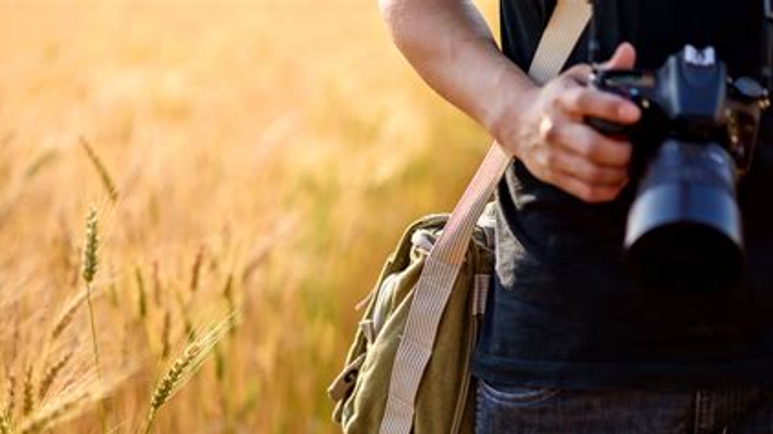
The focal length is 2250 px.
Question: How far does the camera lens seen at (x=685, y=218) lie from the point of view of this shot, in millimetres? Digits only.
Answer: 1674

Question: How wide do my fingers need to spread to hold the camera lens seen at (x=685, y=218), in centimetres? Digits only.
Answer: 8.4

